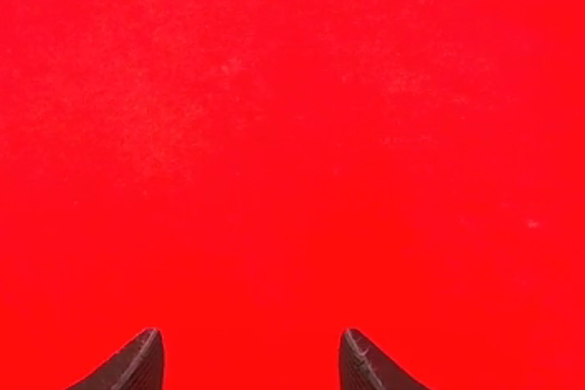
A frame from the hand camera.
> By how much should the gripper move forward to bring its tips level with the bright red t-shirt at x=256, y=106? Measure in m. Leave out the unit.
0.121
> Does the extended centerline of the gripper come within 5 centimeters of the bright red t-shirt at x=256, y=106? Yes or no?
yes
